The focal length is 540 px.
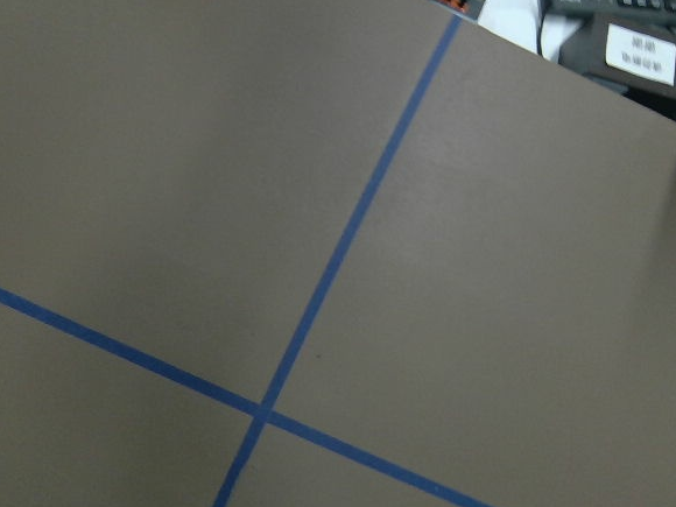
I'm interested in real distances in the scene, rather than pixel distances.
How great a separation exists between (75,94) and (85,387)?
0.23 m

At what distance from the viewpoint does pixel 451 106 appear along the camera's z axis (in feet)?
1.60

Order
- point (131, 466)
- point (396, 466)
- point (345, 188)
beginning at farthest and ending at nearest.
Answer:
1. point (345, 188)
2. point (396, 466)
3. point (131, 466)

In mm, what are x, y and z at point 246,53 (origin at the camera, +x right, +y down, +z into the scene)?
(-80, -175, 467)

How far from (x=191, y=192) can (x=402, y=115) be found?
0.642 feet

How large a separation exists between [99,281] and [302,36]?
0.27 m

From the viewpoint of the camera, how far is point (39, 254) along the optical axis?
412 mm

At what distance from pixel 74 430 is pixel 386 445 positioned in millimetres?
234

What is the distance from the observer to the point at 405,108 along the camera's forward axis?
48.0cm

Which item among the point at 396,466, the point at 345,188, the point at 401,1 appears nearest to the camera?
the point at 396,466

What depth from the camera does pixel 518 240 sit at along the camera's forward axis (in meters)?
0.47

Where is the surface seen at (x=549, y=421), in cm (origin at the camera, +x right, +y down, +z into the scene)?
(17.4, 13.9, 44.7)

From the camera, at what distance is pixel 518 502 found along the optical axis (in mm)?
431

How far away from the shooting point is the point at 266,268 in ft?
1.43

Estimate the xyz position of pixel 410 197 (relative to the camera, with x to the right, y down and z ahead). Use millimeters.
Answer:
(63, -48, 465)

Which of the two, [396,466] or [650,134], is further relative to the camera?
[650,134]

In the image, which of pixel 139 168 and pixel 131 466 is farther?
pixel 139 168

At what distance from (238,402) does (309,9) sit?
1.136 feet

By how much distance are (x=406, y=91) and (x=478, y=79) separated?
71 mm

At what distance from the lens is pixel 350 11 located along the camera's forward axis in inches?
19.28

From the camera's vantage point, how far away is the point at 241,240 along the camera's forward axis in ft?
1.43

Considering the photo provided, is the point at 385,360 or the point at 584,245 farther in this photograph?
the point at 584,245

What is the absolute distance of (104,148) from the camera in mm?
434
